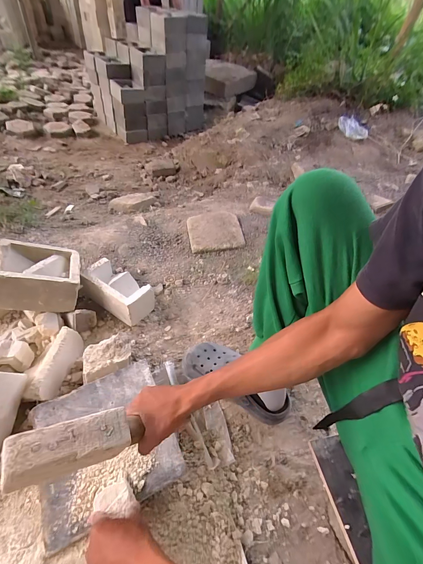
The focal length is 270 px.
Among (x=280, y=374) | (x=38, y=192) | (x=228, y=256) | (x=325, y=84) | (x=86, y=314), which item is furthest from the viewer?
(x=325, y=84)

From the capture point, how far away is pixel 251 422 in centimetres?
61.3

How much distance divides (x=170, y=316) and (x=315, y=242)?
52.5cm

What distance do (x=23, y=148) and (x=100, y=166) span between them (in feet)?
1.645

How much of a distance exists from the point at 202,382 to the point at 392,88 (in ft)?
8.580

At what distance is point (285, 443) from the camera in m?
0.589

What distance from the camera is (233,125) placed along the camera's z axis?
1865 mm

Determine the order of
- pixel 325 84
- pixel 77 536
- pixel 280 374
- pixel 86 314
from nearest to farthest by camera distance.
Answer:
pixel 280 374, pixel 77 536, pixel 86 314, pixel 325 84

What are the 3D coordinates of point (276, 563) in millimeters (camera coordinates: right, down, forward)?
(112, 489, 451)

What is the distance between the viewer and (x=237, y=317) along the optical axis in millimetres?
804

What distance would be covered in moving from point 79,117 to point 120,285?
86.20 inches

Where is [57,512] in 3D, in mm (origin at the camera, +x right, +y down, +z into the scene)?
(-256, 383, 428)

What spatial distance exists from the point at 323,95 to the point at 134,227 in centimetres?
199.7

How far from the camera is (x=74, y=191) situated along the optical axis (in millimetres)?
1621

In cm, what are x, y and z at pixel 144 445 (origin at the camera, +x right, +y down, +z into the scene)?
(-9.8, 24.0, 38.2)

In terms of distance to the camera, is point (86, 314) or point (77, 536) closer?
point (77, 536)

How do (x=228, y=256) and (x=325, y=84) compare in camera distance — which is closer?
(x=228, y=256)

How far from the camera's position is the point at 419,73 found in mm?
2029

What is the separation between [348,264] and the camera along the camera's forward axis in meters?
0.387

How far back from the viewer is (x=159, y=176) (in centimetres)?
182.0

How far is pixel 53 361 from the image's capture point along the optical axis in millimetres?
593

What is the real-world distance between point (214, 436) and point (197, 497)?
112 mm

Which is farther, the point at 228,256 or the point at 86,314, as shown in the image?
the point at 228,256
